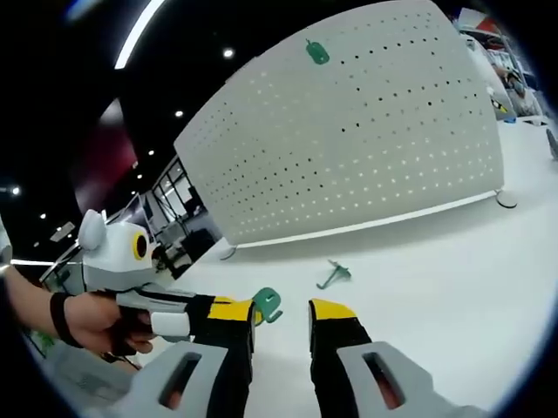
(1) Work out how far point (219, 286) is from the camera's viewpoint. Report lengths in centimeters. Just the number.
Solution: 38
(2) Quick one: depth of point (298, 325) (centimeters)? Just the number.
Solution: 20
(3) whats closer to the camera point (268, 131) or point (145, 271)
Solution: point (145, 271)
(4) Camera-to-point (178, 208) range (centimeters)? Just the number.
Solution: 515
